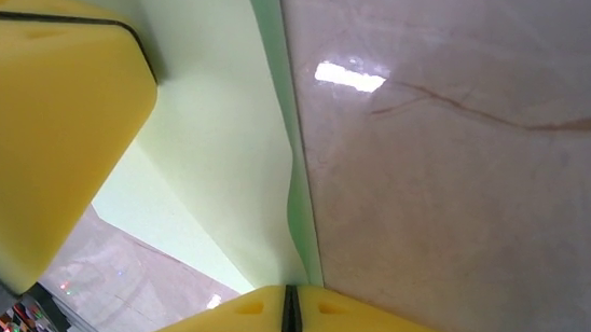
Is the sheet located at 215,102 left or right of the robot hand? Reply in plain English. -> left
distance from camera to the sheet located at 215,102? Answer in cm. Reply in plain English. -> The camera is 8 centimeters from the sheet located at 215,102.
I'd like to know the vertical offset, gripper frame, from my fingers' line to the sheet located at 215,102. Answer in cm. Reply in plain English. -> Shift 5 centimeters up to line up.
